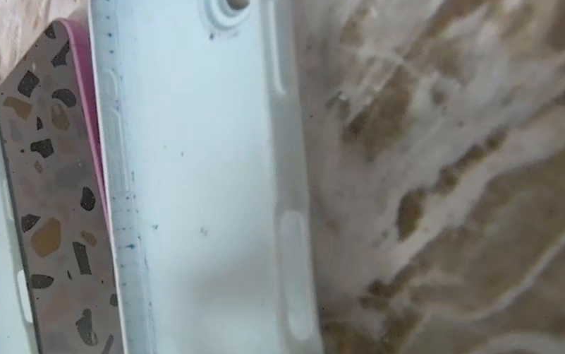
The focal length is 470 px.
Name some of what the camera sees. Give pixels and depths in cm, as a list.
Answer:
- empty pale blue phone case (211, 233): 12.3 cm

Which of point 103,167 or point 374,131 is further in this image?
point 103,167

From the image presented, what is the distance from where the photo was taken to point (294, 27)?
0.119 metres

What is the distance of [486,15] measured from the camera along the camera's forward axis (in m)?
0.097

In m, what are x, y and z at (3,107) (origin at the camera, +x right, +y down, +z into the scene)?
(-0.118, -0.029, 0.185)

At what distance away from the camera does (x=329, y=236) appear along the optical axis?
113 mm

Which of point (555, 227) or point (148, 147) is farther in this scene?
point (148, 147)

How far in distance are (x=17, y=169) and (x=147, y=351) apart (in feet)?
0.319

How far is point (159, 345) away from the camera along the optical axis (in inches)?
5.39

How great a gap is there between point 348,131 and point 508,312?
0.144 feet

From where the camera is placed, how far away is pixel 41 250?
0.561 feet

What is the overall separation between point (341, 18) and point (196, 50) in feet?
0.124

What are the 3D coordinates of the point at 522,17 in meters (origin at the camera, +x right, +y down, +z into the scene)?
(0.037, -0.023, 0.095)

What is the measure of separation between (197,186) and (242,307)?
3.2 centimetres

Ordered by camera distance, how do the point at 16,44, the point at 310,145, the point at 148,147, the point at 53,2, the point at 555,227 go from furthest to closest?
the point at 16,44 > the point at 53,2 > the point at 148,147 > the point at 310,145 > the point at 555,227

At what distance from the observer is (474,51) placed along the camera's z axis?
0.098m

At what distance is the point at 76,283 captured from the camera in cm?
15.8

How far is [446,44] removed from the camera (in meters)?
0.101
